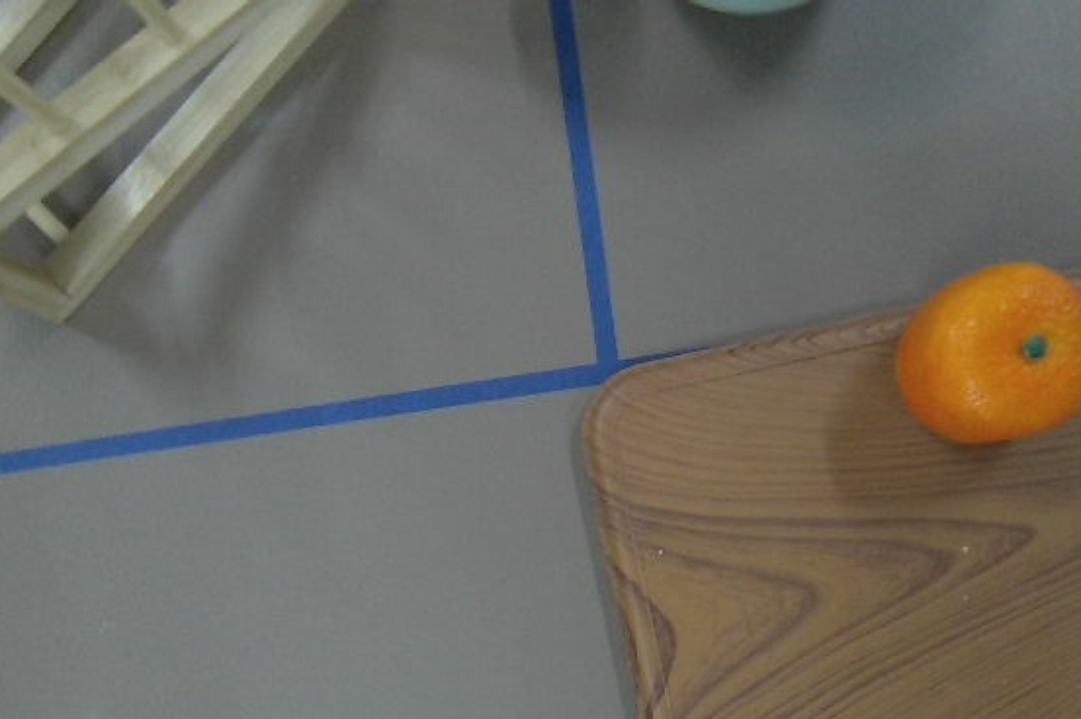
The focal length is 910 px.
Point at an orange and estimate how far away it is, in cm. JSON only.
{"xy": [1001, 352], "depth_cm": 34.5}
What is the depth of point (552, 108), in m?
0.422
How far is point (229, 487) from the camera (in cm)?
42.7
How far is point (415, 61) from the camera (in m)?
0.427
